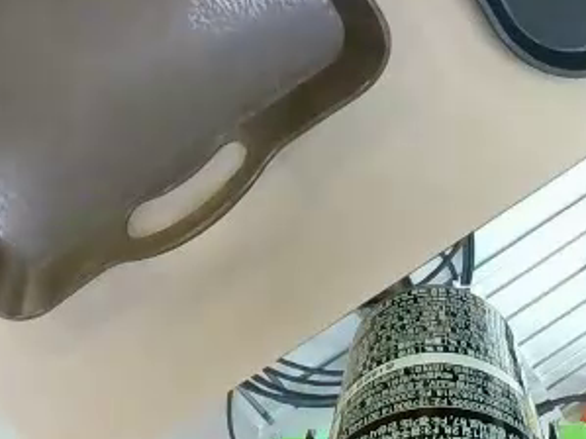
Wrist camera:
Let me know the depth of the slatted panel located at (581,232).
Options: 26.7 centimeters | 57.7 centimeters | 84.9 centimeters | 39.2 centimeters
57.7 centimeters
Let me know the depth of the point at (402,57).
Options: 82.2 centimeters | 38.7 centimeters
38.7 centimeters
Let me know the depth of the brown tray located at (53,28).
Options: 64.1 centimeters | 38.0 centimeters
38.0 centimeters
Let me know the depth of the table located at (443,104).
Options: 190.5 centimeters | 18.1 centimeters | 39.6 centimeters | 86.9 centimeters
39.6 centimeters
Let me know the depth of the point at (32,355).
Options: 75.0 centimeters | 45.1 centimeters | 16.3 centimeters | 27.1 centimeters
45.1 centimeters
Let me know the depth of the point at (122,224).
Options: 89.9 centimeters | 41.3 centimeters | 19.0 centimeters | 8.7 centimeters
41.3 centimeters
